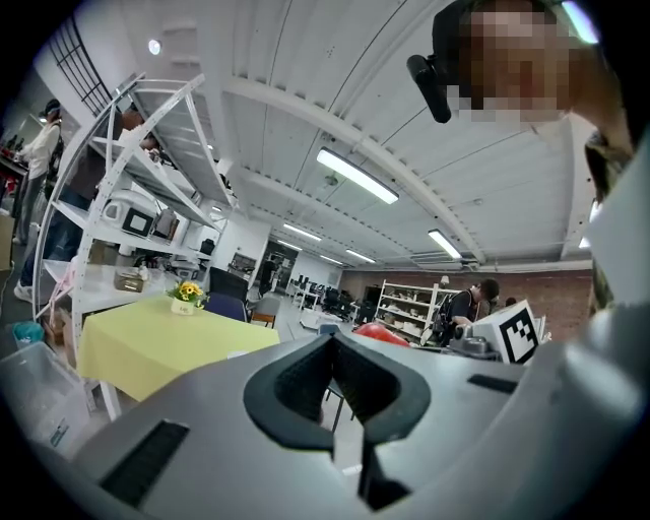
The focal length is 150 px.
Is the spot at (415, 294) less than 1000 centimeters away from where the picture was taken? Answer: Yes
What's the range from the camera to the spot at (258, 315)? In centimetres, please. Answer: 198
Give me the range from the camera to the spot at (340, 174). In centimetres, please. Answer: 232
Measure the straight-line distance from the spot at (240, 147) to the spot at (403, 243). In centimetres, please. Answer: 443
